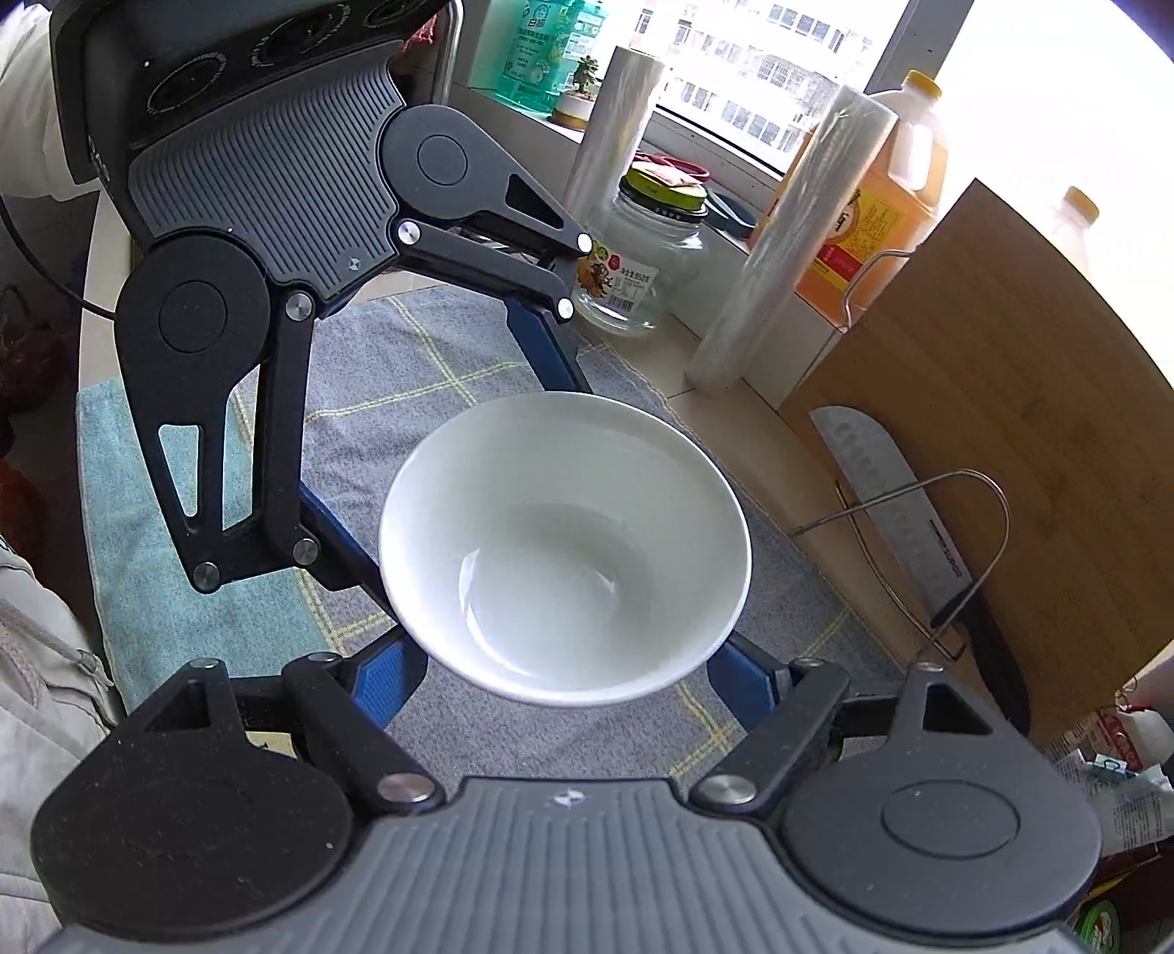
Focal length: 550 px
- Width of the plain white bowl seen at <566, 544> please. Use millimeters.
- I'd put it at 97 millimeters.
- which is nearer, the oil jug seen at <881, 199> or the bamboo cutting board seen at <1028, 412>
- The bamboo cutting board sits closer.
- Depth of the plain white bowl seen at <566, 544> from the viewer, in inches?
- Close to 6.8 inches.
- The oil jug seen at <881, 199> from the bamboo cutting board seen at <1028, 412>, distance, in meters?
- They're about 0.207 meters apart.
